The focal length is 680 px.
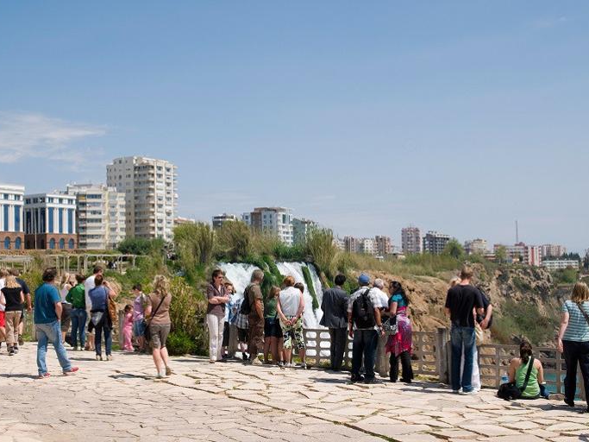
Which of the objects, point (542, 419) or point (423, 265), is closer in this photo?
point (542, 419)

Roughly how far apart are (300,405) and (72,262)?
57.2 meters

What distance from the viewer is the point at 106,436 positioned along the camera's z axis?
7493mm

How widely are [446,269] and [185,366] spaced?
38738 millimetres

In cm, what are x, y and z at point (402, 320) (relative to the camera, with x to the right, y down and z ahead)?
(174, 161, 1104)

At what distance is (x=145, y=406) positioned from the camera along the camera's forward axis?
916 centimetres

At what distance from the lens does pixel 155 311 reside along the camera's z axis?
442 inches

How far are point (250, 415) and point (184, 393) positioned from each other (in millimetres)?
1914

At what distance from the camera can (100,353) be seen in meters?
13.5

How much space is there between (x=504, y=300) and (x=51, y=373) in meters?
52.0

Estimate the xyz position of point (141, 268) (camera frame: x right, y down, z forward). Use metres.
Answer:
(-8.10, 2.50, 36.29)

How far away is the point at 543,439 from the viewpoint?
722cm

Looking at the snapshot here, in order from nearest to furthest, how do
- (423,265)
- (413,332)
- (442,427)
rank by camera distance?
(442,427), (413,332), (423,265)

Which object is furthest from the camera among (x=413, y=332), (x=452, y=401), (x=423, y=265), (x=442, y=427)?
(x=423, y=265)

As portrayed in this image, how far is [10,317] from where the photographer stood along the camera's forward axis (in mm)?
14200

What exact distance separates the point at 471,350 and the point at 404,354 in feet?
4.77

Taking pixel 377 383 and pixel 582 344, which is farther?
pixel 377 383

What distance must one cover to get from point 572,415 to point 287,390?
396 cm

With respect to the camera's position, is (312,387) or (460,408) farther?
(312,387)

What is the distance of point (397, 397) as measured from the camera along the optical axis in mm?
9754

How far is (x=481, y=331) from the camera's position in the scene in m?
10.5

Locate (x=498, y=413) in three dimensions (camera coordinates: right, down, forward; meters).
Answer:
(2.56, 2.42, 8.60)

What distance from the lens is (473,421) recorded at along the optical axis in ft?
26.7
